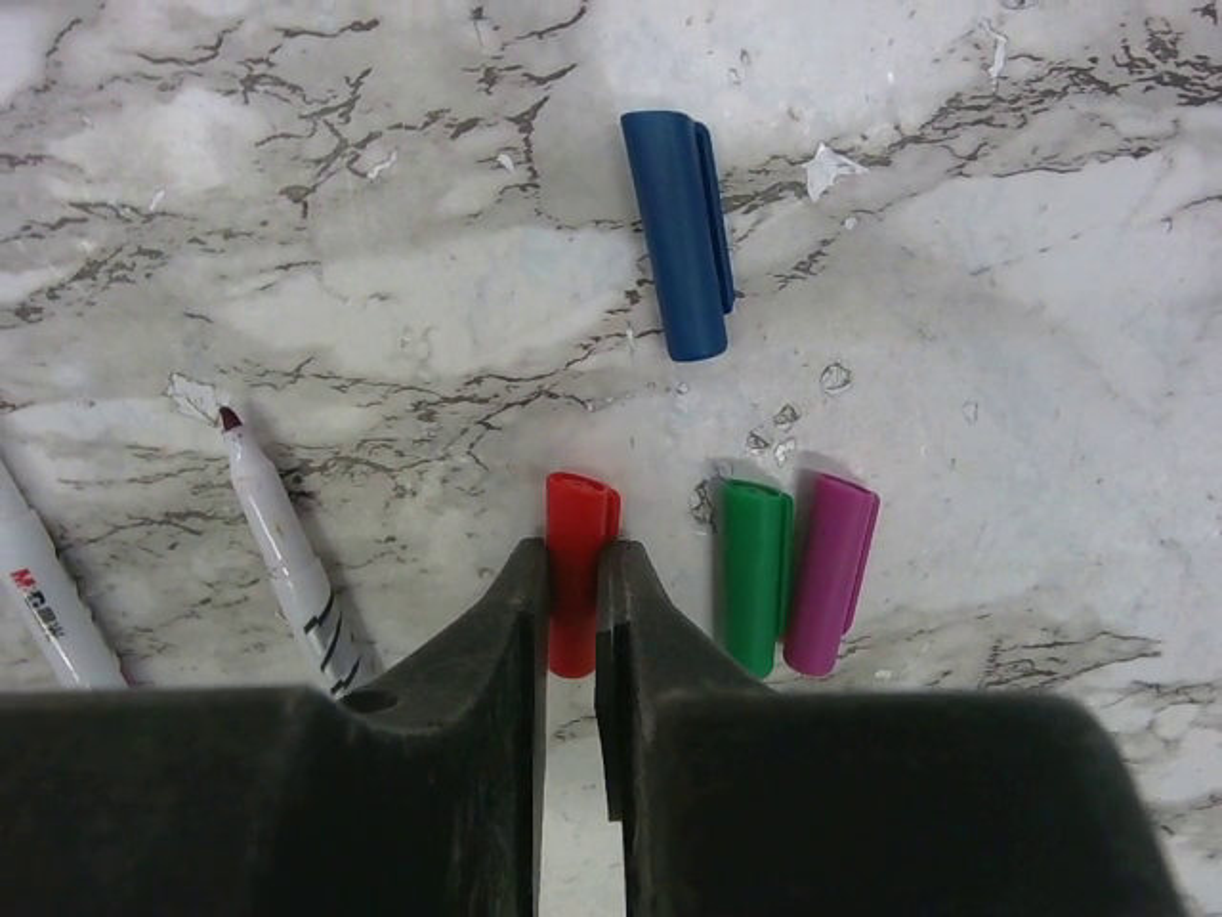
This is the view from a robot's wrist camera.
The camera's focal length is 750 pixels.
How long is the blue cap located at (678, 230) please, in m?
Around 0.041 meters long.
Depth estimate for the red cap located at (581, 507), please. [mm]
Depth: 143 millimeters.
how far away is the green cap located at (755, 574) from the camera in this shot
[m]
Around 0.147 meters.
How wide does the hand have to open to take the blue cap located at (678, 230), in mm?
14 millimeters
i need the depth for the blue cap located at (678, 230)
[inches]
Looks like 4.9 inches.
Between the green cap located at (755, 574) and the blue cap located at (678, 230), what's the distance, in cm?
It comes to 6.6 centimeters.
